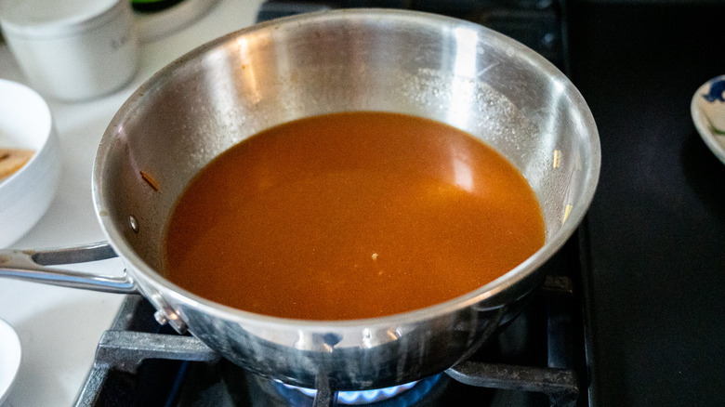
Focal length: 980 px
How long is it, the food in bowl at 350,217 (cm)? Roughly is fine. 20 cm
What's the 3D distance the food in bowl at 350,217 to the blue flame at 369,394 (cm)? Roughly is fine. 10 cm
